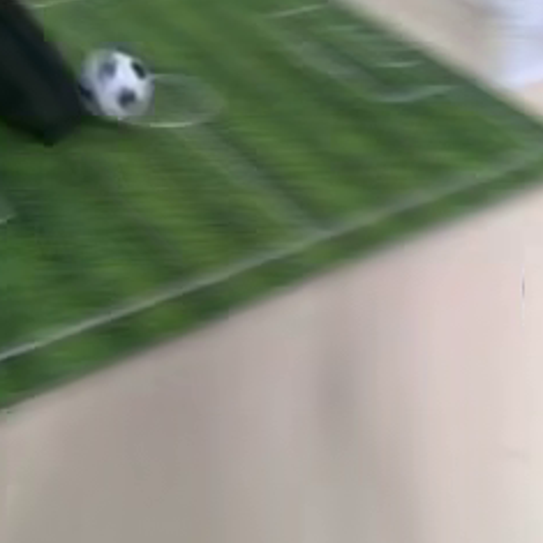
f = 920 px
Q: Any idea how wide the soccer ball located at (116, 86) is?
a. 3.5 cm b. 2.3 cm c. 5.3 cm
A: b
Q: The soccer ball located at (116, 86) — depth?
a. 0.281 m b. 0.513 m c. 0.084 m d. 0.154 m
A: a
